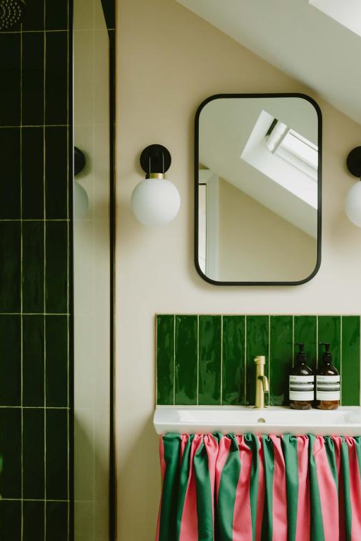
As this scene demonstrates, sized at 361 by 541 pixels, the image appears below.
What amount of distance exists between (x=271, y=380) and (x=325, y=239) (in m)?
0.55

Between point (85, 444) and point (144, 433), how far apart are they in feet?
2.27

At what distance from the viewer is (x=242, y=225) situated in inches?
94.7

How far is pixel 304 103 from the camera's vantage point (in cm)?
245

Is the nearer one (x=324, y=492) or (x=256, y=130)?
(x=324, y=492)

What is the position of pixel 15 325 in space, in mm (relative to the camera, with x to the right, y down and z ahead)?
(-603, 202, 2355)

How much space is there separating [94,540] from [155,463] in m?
0.54

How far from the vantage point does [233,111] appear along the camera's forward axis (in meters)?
2.46

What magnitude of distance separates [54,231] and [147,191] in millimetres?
390

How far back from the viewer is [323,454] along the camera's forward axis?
190 centimetres

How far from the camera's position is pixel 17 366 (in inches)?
92.6

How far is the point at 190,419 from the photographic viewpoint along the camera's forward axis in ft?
6.95

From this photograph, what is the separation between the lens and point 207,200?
242 cm

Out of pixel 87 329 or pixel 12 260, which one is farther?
pixel 12 260

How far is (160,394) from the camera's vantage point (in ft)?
7.76

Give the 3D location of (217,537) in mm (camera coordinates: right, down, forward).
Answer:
(111, 787, 1880)

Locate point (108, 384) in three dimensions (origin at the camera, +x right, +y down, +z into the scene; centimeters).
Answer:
(-25, 41, 229)

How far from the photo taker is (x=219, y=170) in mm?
2430

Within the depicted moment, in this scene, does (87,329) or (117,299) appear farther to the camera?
(117,299)

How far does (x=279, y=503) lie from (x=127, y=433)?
2.31 feet

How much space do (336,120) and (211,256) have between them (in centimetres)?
66
